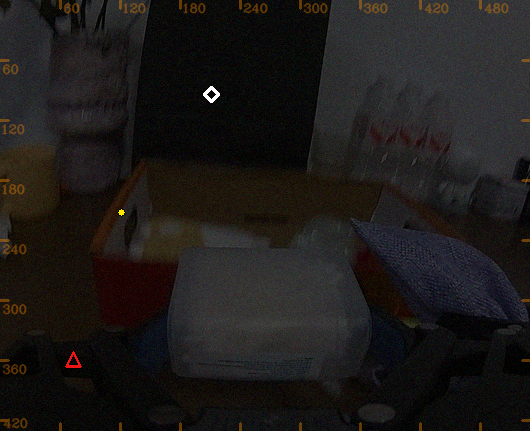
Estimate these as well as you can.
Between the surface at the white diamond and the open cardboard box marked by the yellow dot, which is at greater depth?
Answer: the surface at the white diamond
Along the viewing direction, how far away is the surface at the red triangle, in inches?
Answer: about 3.3 in
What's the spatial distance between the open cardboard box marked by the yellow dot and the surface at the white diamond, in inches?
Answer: about 9.5 in
